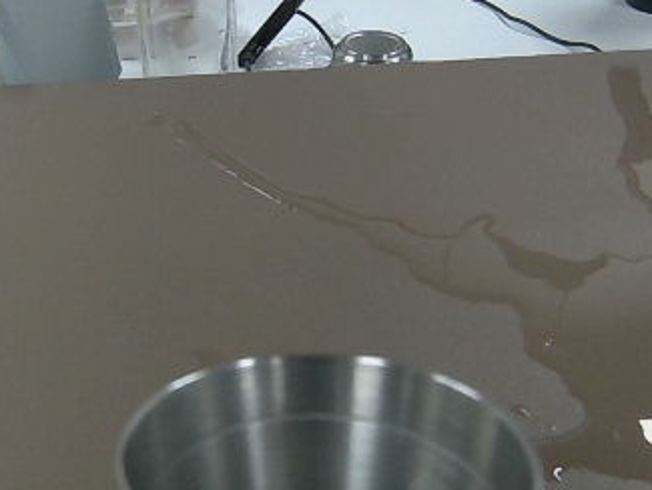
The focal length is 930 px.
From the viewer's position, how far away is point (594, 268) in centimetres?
36.5

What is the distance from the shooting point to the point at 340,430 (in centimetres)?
21.6

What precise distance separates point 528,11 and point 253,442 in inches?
28.93

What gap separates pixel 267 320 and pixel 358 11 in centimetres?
59.1

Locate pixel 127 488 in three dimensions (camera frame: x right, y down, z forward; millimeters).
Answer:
(-39, 48, 181)

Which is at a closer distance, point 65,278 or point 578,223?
point 65,278

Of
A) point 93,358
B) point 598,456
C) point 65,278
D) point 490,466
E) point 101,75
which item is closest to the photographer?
point 490,466

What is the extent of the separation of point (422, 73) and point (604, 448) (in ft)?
0.880

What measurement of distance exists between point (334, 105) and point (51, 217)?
0.161 metres

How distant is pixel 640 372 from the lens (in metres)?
0.317

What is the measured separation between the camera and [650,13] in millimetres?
868

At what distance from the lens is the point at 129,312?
0.333 metres

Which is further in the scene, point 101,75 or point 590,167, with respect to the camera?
point 101,75

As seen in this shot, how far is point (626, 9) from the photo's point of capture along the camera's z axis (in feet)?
2.879

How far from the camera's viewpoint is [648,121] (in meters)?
0.464

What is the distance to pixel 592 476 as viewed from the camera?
0.279m

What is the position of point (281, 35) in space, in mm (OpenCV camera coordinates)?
(-38, -180, 800)

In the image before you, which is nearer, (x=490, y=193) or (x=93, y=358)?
(x=93, y=358)

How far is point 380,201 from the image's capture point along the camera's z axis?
39.9 cm

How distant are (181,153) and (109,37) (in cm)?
15.3

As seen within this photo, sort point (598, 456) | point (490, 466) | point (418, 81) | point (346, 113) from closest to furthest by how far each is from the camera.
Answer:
point (490, 466) → point (598, 456) → point (346, 113) → point (418, 81)

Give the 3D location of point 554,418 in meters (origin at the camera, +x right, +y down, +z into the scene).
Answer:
(0.070, 0.054, 0.298)

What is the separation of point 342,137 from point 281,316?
0.136 metres
